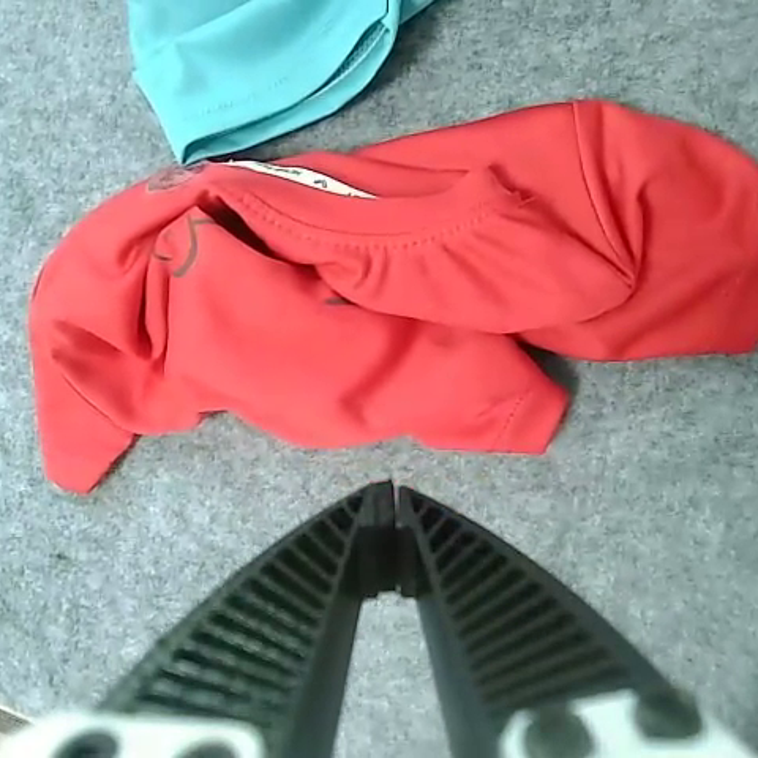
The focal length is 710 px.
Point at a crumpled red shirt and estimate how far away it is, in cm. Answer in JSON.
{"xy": [406, 285], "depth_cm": 23.5}
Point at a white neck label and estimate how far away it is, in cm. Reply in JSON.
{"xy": [303, 177], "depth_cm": 24.3}
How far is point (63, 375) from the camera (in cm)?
28.9
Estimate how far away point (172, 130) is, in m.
0.27
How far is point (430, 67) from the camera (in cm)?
27.0
